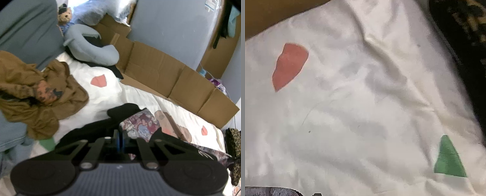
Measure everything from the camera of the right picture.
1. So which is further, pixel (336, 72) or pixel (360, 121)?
pixel (336, 72)
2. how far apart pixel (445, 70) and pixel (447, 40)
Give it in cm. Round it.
3
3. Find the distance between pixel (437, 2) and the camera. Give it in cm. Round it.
25
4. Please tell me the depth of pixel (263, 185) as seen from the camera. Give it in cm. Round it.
25
